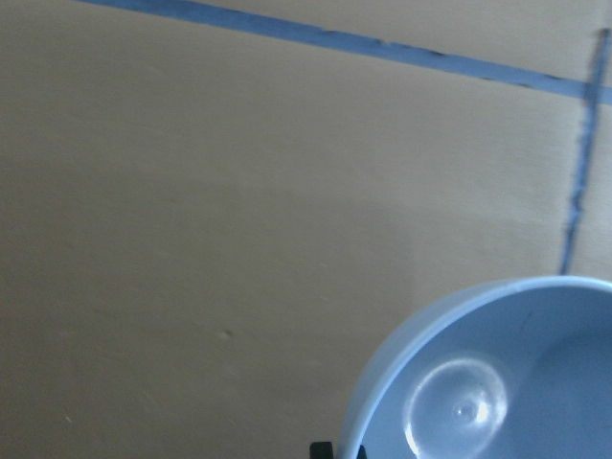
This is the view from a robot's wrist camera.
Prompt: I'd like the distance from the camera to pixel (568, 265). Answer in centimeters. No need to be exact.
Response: 25cm

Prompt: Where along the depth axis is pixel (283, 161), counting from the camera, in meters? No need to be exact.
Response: 0.21m

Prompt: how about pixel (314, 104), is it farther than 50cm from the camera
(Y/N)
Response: N

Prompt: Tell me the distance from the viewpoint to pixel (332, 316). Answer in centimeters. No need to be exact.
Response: 22cm

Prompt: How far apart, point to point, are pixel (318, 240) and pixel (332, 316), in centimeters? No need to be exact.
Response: 4cm

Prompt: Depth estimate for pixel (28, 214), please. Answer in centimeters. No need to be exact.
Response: 20cm

